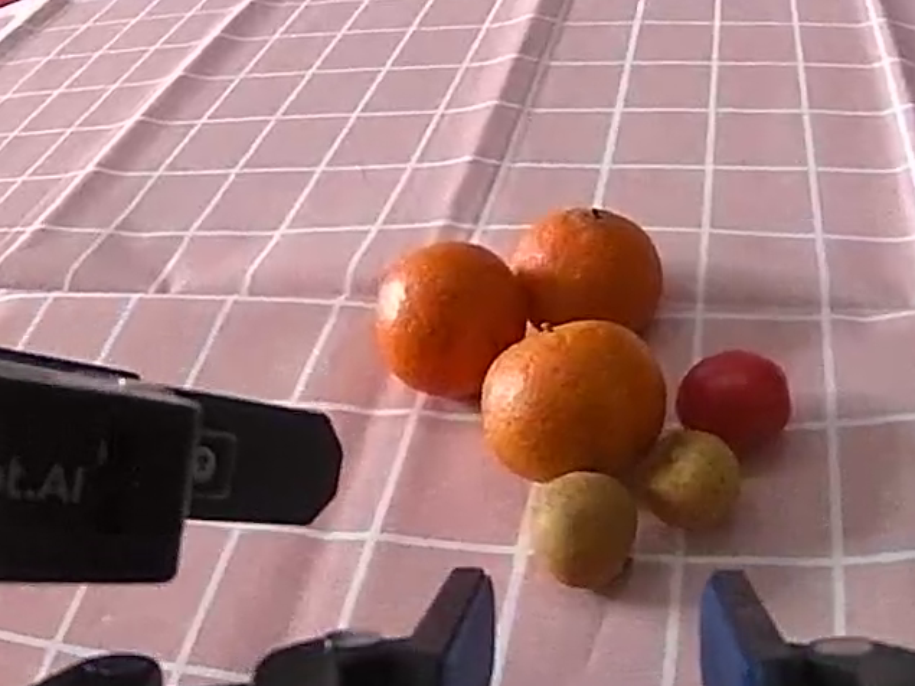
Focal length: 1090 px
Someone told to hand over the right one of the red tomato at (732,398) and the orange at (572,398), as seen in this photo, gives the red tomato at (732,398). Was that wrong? no
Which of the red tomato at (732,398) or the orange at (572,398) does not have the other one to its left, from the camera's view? the orange
